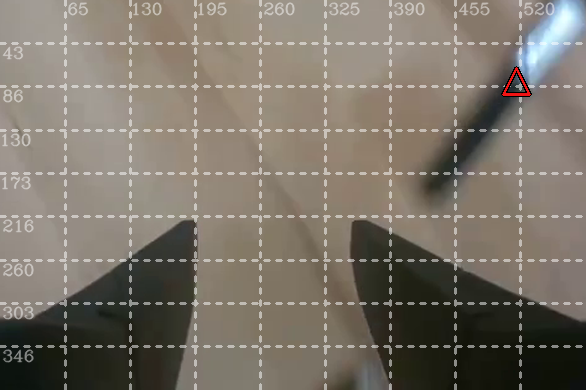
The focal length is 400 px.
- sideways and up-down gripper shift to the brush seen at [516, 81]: right 5 inches, up 1 inch
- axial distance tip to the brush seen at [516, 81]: 4 inches
